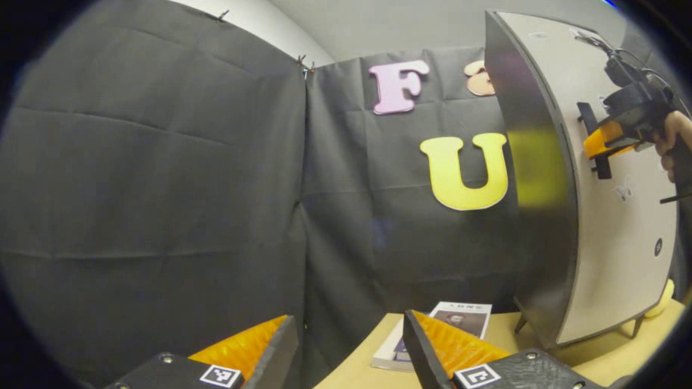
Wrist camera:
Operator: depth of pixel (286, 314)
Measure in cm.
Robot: 82.3 centimeters
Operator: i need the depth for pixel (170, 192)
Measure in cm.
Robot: 56.0 centimeters
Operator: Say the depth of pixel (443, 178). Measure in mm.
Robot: 903 millimeters
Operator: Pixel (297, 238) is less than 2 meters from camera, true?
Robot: Yes
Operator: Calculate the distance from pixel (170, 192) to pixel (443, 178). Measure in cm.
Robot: 95.2 centimeters
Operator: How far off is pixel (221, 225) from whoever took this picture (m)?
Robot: 0.697 meters
